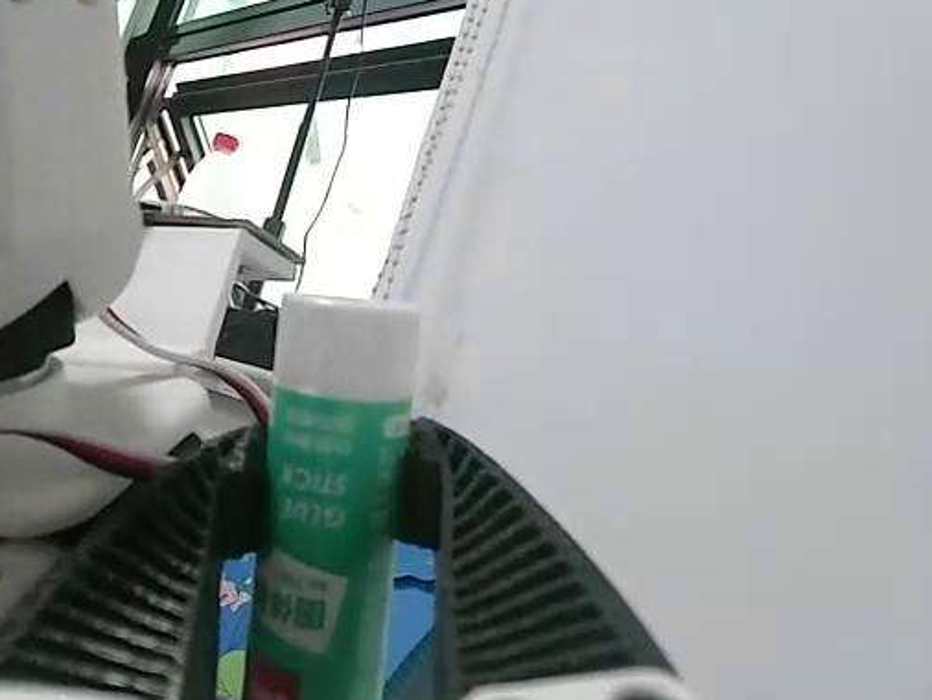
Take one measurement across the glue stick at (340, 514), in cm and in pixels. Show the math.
Actual span ≈ 1.8 cm
Opposite edges: (269, 508), (394, 520)
Apparent span = sqrt((394 - 269)^2 + (520 - 508)^2) = 126 px
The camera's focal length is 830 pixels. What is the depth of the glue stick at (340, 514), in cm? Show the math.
Depth = focal length * actual span / apparent span = 830 * 1.8 / 126 = 11.9 cm
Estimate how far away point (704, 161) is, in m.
0.549
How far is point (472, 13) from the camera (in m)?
0.768
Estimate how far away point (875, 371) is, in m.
0.435
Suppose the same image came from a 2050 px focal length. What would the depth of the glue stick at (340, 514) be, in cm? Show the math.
Depth = focal length * actual span / apparent span = 2050 * 1.8 / 126 = 29.3 cm
